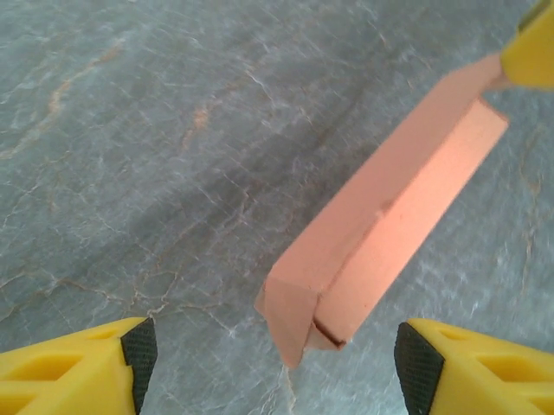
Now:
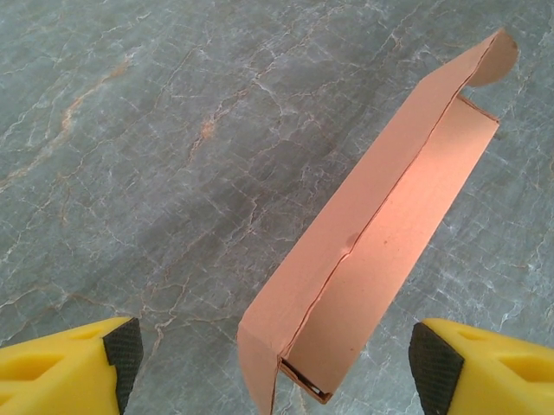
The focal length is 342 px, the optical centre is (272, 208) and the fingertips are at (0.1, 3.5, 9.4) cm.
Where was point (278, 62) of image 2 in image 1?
[271, 56]
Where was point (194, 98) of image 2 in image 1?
[187, 88]
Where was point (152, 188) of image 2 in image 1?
[144, 176]
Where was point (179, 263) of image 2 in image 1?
[171, 250]
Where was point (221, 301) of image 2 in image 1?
[212, 288]
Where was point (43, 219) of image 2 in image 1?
[31, 203]
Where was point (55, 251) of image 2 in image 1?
[44, 236]
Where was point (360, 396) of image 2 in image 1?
[344, 378]
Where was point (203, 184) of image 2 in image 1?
[196, 174]
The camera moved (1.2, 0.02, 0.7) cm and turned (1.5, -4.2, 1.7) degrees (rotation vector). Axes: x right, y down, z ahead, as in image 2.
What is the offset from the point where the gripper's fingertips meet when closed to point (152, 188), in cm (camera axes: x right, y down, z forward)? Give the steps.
Same point in image 1: (144, 176)
Lens distortion: small
Without the rotation = (144, 176) rotated by (-1.5, 4.2, -1.7) degrees = (171, 189)
Parallax in x = 171 - 152 = 19 px
Pixels from centre = 171 - 272 = -101 px
Depth = (focal length · move right - pixels from centre · move ahead) / parallax = (342 · 1.2 - (-101) · 0.7) / 19 = (410.4 - (-70.7)) / 19 = 481.1 / 19 = 25.3 cm
Right of the camera = (x - centre x) · depth / focal length = (152 - 272) · 25.3 / 342 = -8.9 cm
Down from the camera = (y - centre y) · depth / focal length = (188 - 208) · 25.3 / 342 = -1.5 cm
Offset = (right, down, depth) - fingertips = (-8.9, -1.5, 25.3) - (0.1, 3.5, 9.4) = (-9.0, -5.0, 15.9) cm
Would closing now pinch that exact spot? no
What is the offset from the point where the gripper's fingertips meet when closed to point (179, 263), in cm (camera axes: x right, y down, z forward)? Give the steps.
Same point in image 1: (171, 250)
Lens distortion: small
Without the rotation = (171, 250) rotated by (-1.5, 4.2, -1.7) degrees = (199, 261)
Parallax in x = 199 - 179 = 20 px
Pixels from centre = 199 - 272 = -73 px
Depth = (focal length · move right - pixels from centre · move ahead) / parallax = (342 · 1.2 - (-73) · 0.7) / 20 = (410.4 - (-51.1)) / 20 = 461.5 / 20 = 23.1 cm
Right of the camera = (x - centre x) · depth / focal length = (179 - 272) · 23.1 / 342 = -6.3 cm
Down from the camera = (y - centre y) · depth / focal length = (263 - 208) · 23.1 / 342 = 3.7 cm
Offset = (right, down, depth) - fingertips = (-6.3, 3.7, 23.1) - (0.1, 3.5, 9.4) = (-6.4, 0.2, 13.7) cm
Would closing now pinch that exact spot? no
